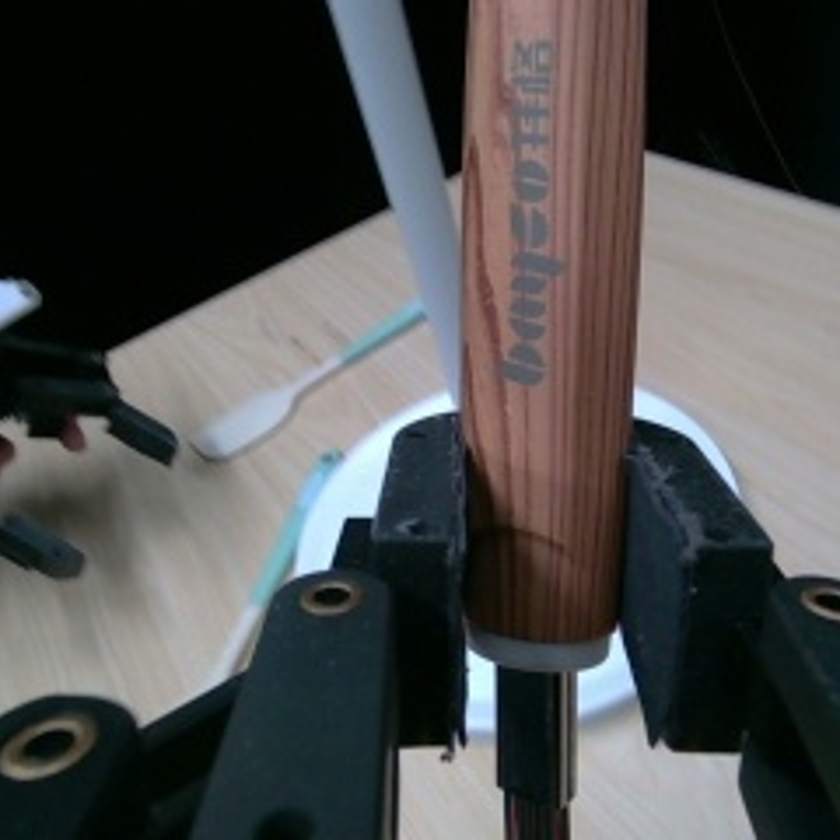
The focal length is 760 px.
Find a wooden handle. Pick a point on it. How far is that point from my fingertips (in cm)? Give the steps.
Where the fingertips would meet: pixel (521, 464), depth ≈ 11.2 cm
Wooden handle: pixel (551, 145), depth ≈ 8.4 cm
Forward = object depth − fingertip depth = 8.4 − 11.2 = -2.8 cm
Right of the fingertips ≈ 0.1 cm
Down from the fingertips ≈ -3.7 cm
Total distance = √(forward² + right² + down²) = √((-2.8)² + 0.1² + (-3.7)²) = 4.6 cm
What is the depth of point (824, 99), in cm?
132.1
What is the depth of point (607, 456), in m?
0.090
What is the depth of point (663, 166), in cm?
61.5
